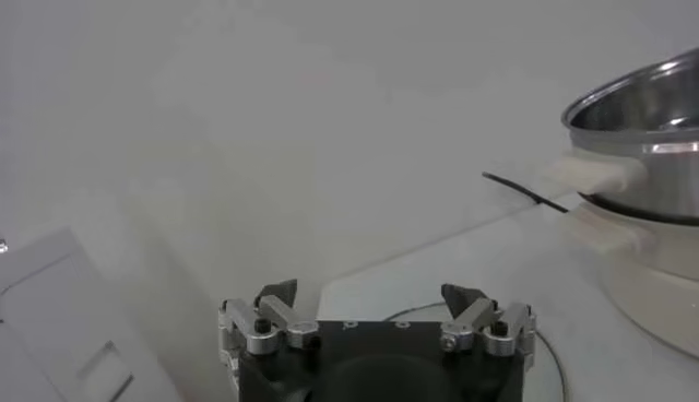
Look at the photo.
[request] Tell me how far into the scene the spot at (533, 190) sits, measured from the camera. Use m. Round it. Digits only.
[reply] 0.68
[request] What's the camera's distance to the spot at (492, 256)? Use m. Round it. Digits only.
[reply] 0.60
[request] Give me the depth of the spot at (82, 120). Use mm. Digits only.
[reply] 597
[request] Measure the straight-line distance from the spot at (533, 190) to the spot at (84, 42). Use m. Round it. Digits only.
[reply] 0.81
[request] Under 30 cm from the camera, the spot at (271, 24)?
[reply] No.
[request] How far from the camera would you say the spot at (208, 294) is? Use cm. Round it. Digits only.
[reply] 72
